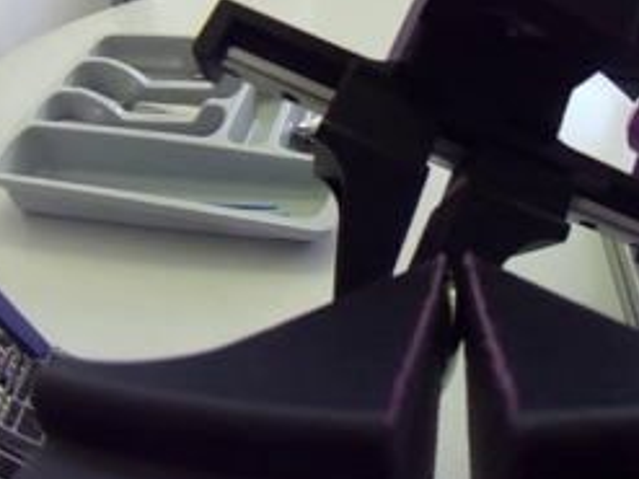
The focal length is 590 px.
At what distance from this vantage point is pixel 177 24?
824 mm

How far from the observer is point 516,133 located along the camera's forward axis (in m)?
0.156

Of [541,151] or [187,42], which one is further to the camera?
[187,42]

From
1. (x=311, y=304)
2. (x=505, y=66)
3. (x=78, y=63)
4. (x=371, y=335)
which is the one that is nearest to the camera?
(x=371, y=335)

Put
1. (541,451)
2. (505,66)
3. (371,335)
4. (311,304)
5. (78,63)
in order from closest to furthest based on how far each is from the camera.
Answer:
(541,451), (371,335), (505,66), (311,304), (78,63)

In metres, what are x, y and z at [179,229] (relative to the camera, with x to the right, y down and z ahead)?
(-0.127, -0.006, 0.524)

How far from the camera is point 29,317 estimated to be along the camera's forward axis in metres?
0.470

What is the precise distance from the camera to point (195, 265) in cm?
50.0

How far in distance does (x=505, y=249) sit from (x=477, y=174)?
22mm

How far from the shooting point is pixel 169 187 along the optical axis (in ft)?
1.867

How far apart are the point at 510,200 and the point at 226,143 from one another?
0.420 m

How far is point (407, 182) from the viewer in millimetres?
149

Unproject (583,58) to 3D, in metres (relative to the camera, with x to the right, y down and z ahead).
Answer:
(0.061, -0.042, 0.122)

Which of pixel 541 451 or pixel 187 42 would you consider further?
pixel 187 42

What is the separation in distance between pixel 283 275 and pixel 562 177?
34.6 cm

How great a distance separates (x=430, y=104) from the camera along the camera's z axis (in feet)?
0.509

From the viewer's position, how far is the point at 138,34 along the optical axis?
687 mm

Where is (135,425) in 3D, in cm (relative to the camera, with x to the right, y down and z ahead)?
(-1.6, 1.6, 4.7)

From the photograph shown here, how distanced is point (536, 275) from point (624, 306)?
0.077m

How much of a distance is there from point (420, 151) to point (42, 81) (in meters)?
0.748

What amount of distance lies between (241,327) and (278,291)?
44mm

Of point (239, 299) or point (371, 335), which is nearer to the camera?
point (371, 335)

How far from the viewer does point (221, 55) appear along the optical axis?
0.166m
